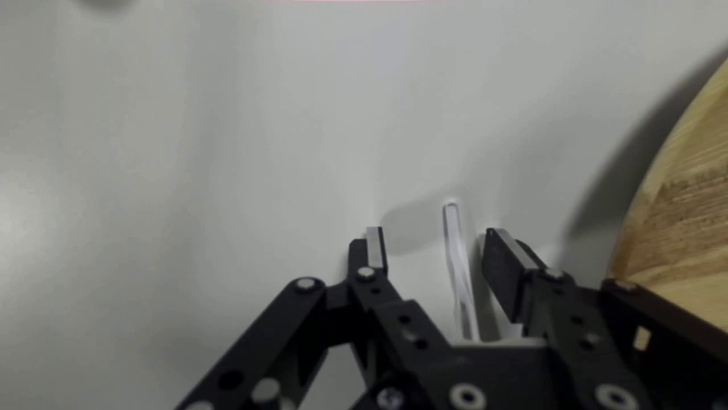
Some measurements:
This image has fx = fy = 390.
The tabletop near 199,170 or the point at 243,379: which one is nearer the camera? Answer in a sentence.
Looking at the tabletop near 199,170 and the point at 243,379, what sits nearer the lens is the point at 243,379.
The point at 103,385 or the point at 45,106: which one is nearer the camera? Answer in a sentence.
Looking at the point at 103,385 and the point at 45,106, what sits nearer the lens is the point at 45,106.
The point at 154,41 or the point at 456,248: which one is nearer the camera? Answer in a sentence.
Looking at the point at 154,41 and the point at 456,248, what sits nearer the lens is the point at 154,41.
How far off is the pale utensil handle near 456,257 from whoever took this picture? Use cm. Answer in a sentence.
Looking through the camera, the pale utensil handle near 456,257 is about 17.3 centimetres away.
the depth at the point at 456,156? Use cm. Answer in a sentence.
The point at 456,156 is at a depth of 15.7 centimetres.
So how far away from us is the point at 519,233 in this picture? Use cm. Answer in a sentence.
The point at 519,233 sits 17.0 centimetres from the camera.
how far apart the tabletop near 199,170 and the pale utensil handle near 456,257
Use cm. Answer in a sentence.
The tabletop near 199,170 and the pale utensil handle near 456,257 sit about 11.6 centimetres from each other.
